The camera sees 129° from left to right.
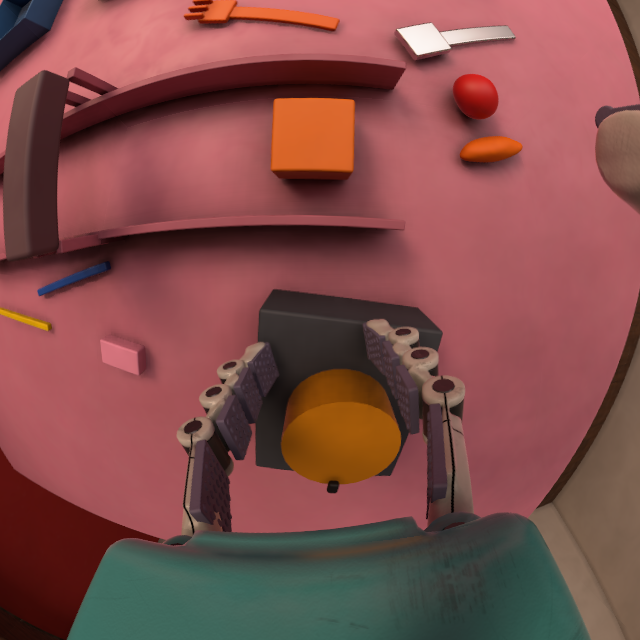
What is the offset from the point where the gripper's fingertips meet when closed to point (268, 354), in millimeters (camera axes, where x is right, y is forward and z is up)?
(-28, 9, 3)

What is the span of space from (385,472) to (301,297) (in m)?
0.152

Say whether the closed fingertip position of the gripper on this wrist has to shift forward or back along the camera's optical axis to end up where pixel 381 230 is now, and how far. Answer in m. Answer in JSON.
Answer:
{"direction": "forward", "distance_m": 0.040}

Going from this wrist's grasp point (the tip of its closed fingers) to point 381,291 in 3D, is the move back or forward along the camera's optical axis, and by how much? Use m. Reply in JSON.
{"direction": "forward", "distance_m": 0.055}

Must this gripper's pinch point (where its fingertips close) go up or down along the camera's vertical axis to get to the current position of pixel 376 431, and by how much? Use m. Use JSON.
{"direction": "down", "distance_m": 0.038}

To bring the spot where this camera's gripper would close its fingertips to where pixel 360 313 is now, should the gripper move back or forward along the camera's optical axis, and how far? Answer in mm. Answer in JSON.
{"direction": "forward", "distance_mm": 24}

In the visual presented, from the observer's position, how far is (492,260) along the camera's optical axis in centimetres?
19.4

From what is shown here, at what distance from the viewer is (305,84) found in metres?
0.151

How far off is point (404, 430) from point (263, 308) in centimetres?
12.8

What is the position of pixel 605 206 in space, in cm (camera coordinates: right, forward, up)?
(29.3, 16.9, 11.6)

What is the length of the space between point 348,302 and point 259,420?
0.101 m

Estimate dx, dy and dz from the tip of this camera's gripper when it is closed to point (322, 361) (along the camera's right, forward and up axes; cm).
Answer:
(0.2, 1.8, -0.2)

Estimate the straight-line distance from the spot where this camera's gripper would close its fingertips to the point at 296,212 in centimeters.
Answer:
10.3

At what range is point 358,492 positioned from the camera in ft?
0.924

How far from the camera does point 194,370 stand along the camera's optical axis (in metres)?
0.226

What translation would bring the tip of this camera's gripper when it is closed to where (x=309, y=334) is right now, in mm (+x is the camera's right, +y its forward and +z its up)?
(-5, 13, 14)

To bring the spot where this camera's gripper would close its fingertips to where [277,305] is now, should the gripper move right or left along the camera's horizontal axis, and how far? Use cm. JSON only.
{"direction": "left", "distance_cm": 2.4}

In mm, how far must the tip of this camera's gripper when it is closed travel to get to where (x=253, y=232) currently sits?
103

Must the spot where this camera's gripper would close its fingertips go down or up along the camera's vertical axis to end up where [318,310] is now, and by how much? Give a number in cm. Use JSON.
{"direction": "up", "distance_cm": 2.8}

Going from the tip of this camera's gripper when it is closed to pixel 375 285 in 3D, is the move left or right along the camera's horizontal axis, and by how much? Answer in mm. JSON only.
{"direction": "right", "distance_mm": 40}
